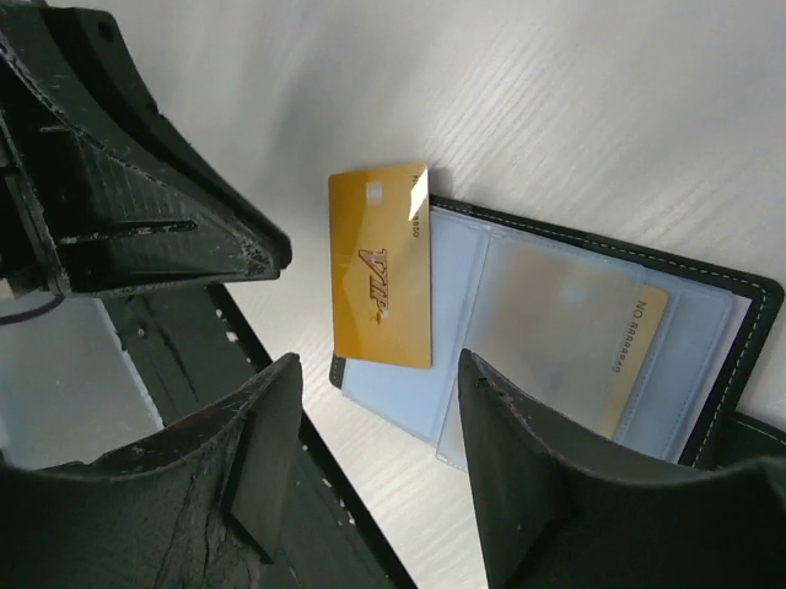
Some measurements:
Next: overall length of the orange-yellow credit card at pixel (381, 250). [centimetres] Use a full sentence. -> Judging from the image, the orange-yellow credit card at pixel (381, 250) is about 8.5 cm long.
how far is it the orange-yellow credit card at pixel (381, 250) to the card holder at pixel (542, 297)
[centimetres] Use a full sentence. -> Measured in 3D, the distance from the orange-yellow credit card at pixel (381, 250) to the card holder at pixel (542, 297) is 7.3 cm.
